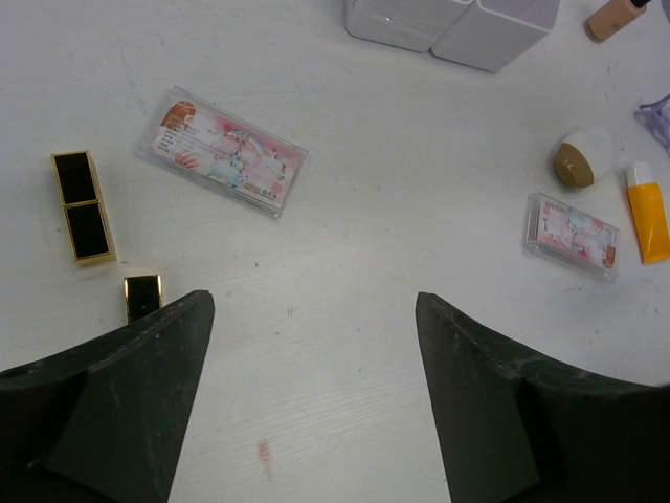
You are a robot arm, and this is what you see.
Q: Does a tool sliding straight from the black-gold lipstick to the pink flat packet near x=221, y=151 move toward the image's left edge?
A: no
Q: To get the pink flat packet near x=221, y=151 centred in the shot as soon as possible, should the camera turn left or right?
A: left
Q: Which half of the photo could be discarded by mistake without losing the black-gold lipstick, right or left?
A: right
